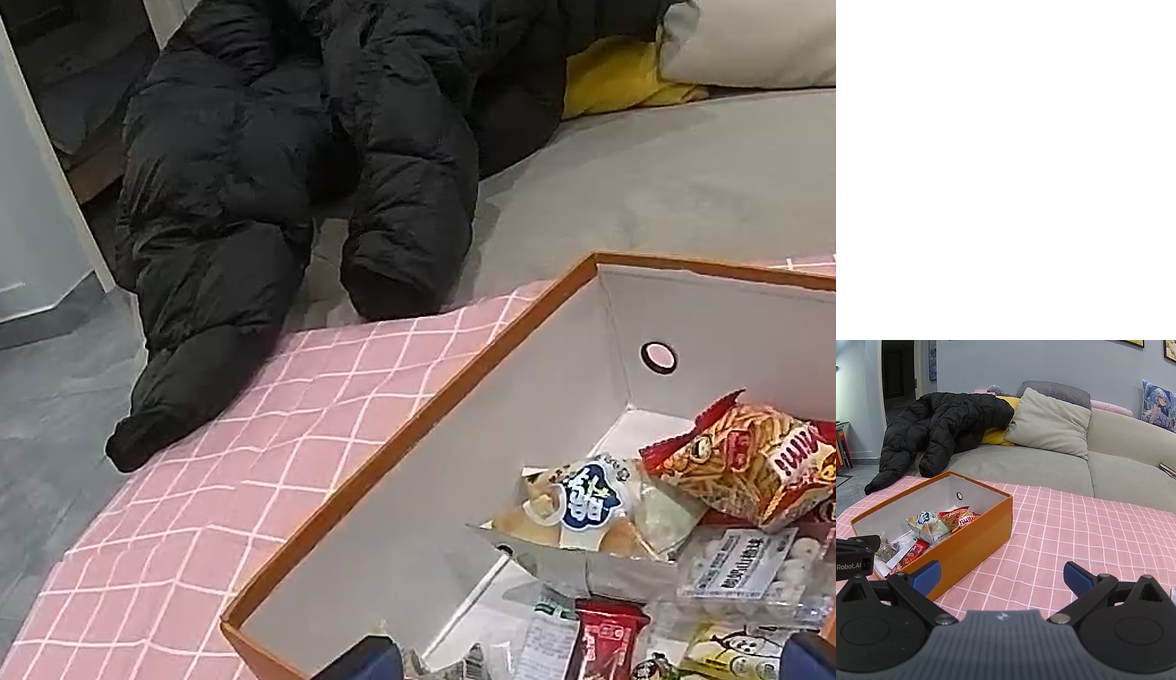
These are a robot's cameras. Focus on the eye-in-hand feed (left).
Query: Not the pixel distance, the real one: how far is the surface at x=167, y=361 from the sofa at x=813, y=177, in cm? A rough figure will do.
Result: 60
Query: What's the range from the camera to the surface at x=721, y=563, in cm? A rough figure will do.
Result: 36
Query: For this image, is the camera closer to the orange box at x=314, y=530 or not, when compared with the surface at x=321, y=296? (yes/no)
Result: Yes.
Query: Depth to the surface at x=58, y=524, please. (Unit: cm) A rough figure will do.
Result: 144
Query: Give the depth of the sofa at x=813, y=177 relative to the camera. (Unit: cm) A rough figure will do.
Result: 72
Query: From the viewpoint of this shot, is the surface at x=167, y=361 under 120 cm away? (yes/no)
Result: Yes.
